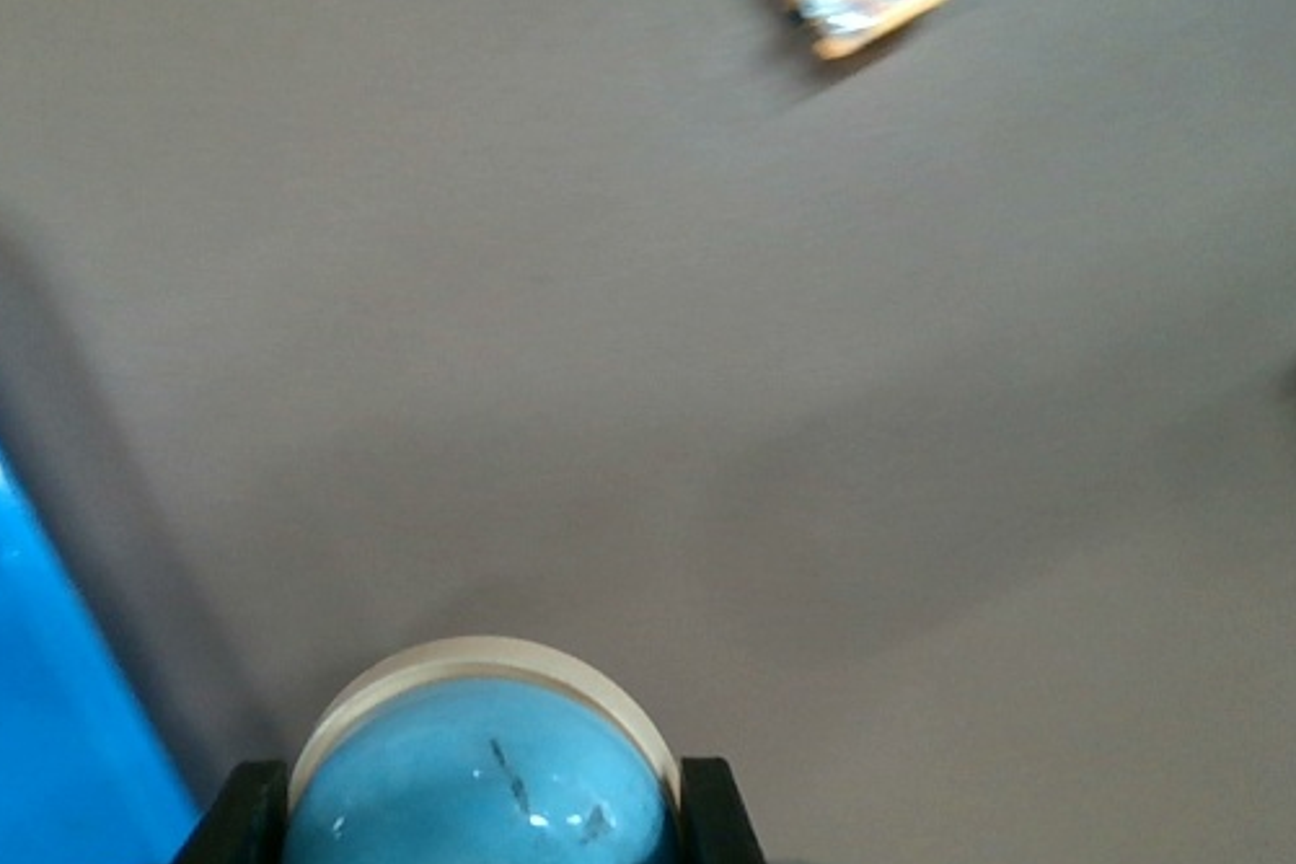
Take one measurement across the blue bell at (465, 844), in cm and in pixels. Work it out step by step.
Actual size ≈ 5.4 cm
Edge pixels: (285, 844), (679, 844)
Apparent size = 679 − 285 = 394 px
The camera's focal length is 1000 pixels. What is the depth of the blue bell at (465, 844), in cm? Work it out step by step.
Depth = focal length × actual size / apparent size = 1000 × 5.4 / 394 = 13.7 cm
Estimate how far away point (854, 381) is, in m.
0.266
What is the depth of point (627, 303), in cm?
26.8
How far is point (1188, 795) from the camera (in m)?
0.277
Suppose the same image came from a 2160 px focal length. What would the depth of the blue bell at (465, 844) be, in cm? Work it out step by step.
Depth = focal length × actual size / apparent size = 2160 × 5.4 / 394 = 29.6 cm
